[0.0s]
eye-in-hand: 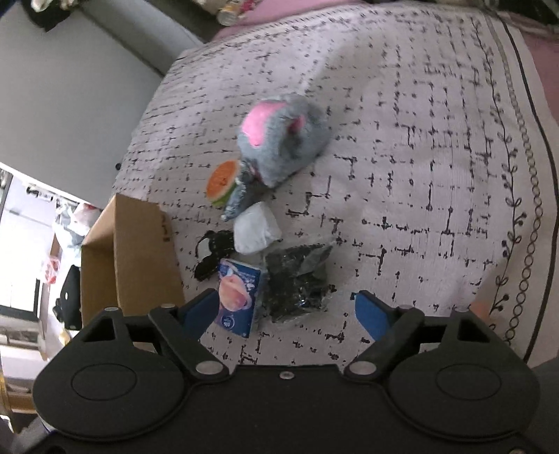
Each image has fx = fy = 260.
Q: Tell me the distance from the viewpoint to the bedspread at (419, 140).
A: Relative to the camera, the bedspread at (419, 140) sits at a depth of 23 centimetres.
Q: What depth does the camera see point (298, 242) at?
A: The camera sees point (298, 242) at a depth of 26 centimetres.
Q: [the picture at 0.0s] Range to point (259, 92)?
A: Point (259, 92) has a depth from the camera of 36 centimetres.
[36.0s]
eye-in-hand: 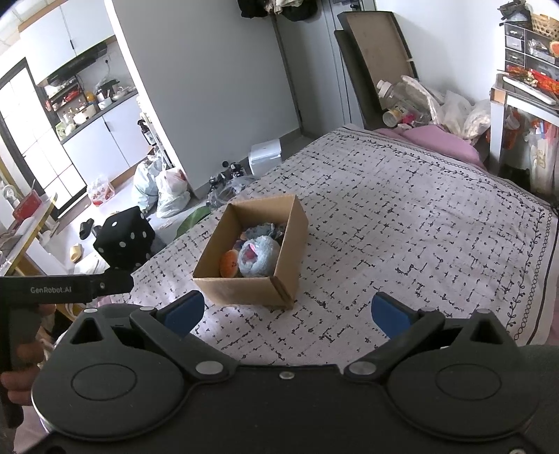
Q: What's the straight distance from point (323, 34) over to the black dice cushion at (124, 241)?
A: The vector from point (323, 34) to the black dice cushion at (124, 241) has a length of 156 centimetres.
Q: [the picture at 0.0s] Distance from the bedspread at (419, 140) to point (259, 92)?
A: Going straight from point (259, 92) to the bedspread at (419, 140) covers 25 centimetres.
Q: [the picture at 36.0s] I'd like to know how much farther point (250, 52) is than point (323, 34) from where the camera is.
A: Along the optical axis, point (250, 52) is offset behind point (323, 34) by 21 centimetres.
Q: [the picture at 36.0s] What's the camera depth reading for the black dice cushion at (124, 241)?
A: The black dice cushion at (124, 241) has a depth from the camera of 118 centimetres.
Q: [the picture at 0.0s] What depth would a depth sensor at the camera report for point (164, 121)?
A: From where the picture was taken, point (164, 121) is about 46 centimetres away.
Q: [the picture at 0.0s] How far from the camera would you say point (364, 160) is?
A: Point (364, 160) is at a depth of 25 centimetres.
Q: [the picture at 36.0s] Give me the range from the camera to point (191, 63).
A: Point (191, 63) lies at roughly 119 centimetres from the camera.
